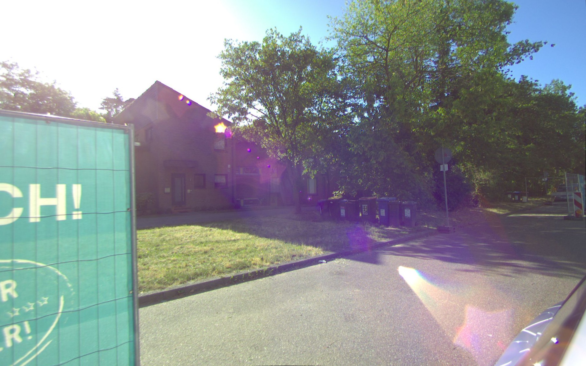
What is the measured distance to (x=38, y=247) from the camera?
811cm

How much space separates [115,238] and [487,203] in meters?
20.3

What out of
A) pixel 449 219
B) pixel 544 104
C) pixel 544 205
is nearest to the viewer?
pixel 449 219

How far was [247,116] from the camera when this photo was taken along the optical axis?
50.1ft

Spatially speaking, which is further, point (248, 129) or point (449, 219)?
point (248, 129)

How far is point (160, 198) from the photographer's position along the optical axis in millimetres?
20335

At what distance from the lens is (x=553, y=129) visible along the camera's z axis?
29.6m

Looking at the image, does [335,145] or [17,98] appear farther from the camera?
[17,98]

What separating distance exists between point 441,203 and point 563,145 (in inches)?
917

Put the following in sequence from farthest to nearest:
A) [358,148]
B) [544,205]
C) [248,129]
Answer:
[544,205]
[248,129]
[358,148]

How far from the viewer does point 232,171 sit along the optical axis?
24.0 metres

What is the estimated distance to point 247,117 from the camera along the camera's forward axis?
50.5 ft

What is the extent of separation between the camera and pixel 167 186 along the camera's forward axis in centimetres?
2064

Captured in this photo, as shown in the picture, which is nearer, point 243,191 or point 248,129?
point 248,129

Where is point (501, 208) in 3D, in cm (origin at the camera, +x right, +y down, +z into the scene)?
(1198, 156, 1705)

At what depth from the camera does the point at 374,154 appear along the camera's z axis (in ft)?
31.9

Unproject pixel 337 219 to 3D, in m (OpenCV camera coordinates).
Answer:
(2.12, 1.69, 13.39)

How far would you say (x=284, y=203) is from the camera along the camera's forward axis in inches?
1078

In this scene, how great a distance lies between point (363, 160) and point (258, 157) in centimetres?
1636

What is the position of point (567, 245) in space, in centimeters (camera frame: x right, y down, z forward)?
(665, 151, 722)

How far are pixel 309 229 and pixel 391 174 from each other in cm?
512

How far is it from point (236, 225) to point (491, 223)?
1019cm

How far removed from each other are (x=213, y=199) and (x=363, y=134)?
15373 millimetres
